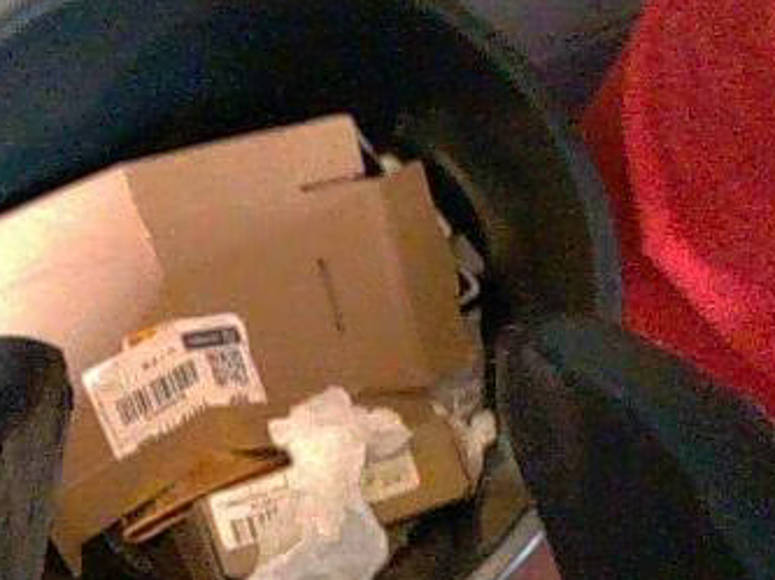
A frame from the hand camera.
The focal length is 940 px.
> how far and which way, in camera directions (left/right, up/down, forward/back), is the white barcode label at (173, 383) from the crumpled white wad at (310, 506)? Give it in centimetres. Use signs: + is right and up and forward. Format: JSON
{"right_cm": -6.3, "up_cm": 5.2, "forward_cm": 3.4}
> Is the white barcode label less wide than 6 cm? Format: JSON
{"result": true}
